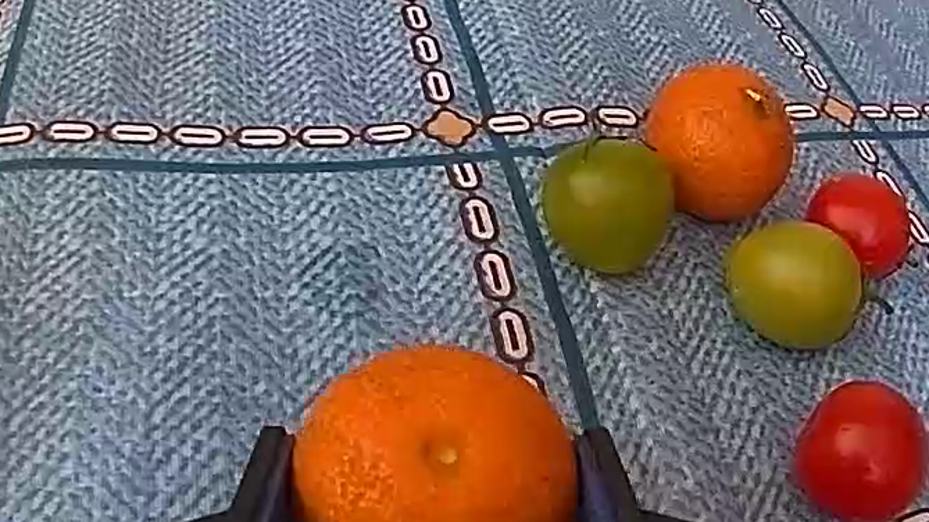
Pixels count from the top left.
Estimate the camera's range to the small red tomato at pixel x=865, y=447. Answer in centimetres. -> around 14.0 cm
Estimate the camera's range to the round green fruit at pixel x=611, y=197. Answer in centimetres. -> around 17.9 cm
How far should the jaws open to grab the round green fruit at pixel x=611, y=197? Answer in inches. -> around 1.1 in
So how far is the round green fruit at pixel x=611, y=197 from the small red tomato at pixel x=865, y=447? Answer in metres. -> around 0.074 m
